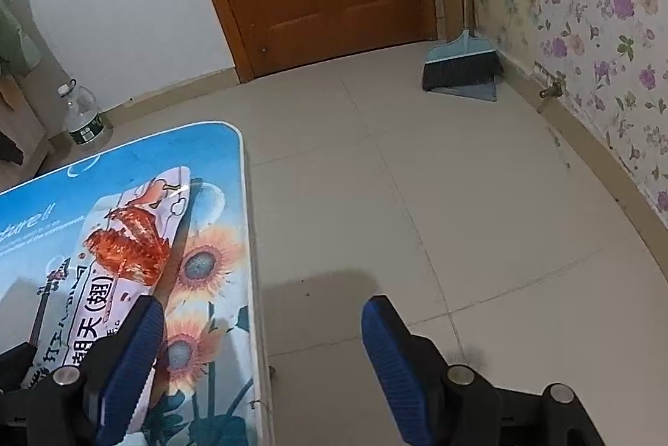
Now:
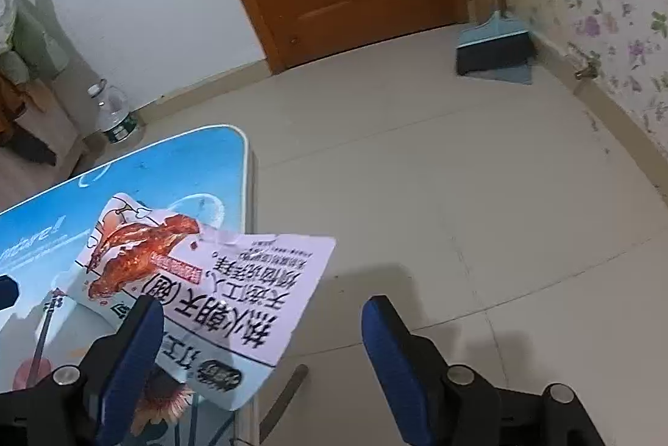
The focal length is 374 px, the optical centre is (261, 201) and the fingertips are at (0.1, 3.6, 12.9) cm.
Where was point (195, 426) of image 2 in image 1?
[214, 392]
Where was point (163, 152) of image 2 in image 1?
[159, 144]
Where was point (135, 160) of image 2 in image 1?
[127, 151]
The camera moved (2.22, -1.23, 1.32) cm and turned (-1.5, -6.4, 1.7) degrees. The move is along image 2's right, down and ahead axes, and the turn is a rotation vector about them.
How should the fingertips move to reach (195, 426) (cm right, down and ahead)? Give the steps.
In image 1: (214, 392)
Lens distortion: noticeable, but triangulation still works here
With the camera's turn undone = (214, 392) rotated by (1.5, 6.4, -1.7) degrees = (262, 379)
Shift in x = 262 − 195 = 67 px
Pixels from centre = 262 − 261 = 1 px
Depth = (focal length × move right − pixels from centre × move ahead) ÷ shift = (374 × 2.22 − 1 × 1.32) ÷ 67 = (830.28 − 1.32) ÷ 67 = 828.96 ÷ 67 = 12.4 cm
Right of the camera ≈ -2.5 cm
Down from the camera ≈ 8.6 cm
From the fingertips = (right, down, depth) − fingertips = (-2.5, 8.6, 12.4) − (0.1, 3.6, 12.9) = (-2.6, 5.0, -0.5) cm
Would the fingertips close on that exact spot? no
